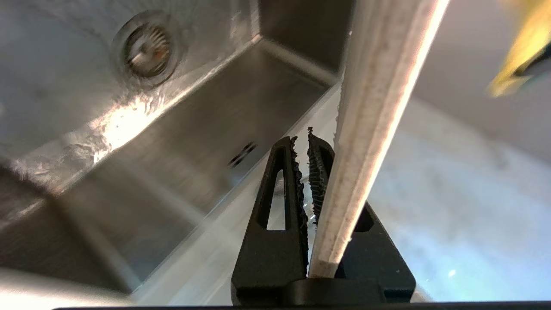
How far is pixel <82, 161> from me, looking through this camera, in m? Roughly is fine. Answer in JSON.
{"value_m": 0.42}

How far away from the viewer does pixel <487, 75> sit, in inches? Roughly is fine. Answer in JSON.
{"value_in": 22}

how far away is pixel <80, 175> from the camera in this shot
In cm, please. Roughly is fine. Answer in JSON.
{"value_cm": 43}

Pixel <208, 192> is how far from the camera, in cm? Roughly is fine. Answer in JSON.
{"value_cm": 44}

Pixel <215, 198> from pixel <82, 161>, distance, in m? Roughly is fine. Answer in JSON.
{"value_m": 0.21}

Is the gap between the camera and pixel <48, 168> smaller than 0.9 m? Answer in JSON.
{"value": true}

